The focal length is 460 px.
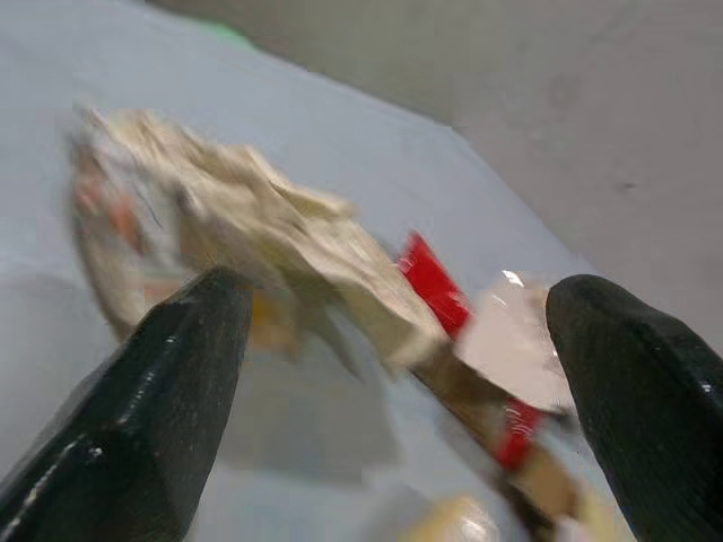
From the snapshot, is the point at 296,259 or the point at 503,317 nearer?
the point at 296,259

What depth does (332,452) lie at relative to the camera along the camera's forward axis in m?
0.164

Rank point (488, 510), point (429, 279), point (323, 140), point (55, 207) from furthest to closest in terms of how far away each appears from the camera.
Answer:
point (323, 140) → point (429, 279) → point (488, 510) → point (55, 207)

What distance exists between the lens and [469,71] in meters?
0.817

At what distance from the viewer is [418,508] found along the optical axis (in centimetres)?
17.1

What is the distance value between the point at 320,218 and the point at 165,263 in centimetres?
7.4

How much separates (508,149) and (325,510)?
78.7 cm

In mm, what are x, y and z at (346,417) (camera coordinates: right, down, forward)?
(-5, 59, 179)

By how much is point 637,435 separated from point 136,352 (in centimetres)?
7.6

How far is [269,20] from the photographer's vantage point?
949 mm

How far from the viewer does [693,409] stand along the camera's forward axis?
0.061 meters

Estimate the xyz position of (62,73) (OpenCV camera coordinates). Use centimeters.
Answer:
(-13.6, -8.8, 21.1)

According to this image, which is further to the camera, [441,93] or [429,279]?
[441,93]

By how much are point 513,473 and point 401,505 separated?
0.077m

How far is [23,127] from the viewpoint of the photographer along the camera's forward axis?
0.570 feet

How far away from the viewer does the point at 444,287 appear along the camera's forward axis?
23.4 cm

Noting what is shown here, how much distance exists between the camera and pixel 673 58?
2.621ft

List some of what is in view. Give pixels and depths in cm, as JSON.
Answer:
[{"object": "wrapper", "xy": [260, 238], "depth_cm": 15.9}]
